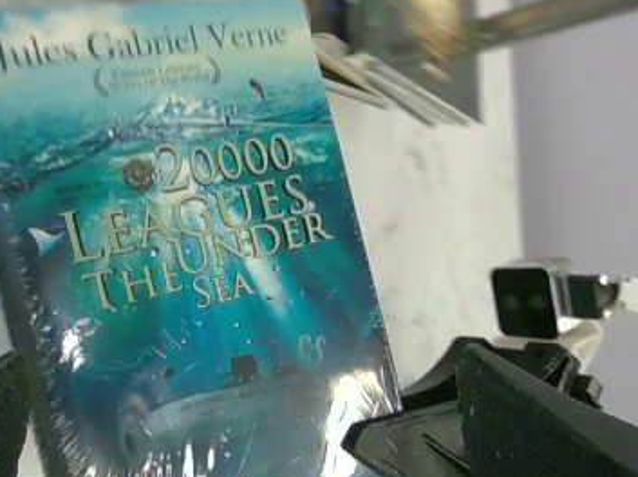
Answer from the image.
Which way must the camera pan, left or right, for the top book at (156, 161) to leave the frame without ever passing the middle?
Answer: right
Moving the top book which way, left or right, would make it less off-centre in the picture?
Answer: right
